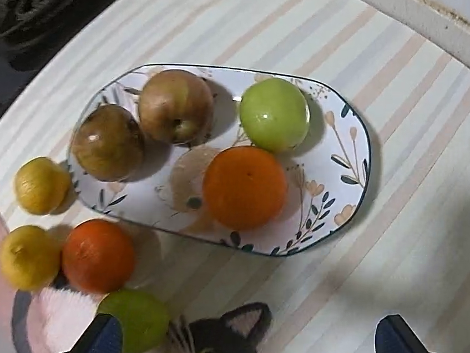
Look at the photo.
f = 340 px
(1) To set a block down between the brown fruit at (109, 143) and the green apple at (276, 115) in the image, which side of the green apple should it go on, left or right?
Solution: left
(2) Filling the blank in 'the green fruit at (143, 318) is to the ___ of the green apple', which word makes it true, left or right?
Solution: left
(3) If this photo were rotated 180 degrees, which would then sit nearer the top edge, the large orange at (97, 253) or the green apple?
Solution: the large orange
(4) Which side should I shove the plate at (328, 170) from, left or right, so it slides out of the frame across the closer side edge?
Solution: left
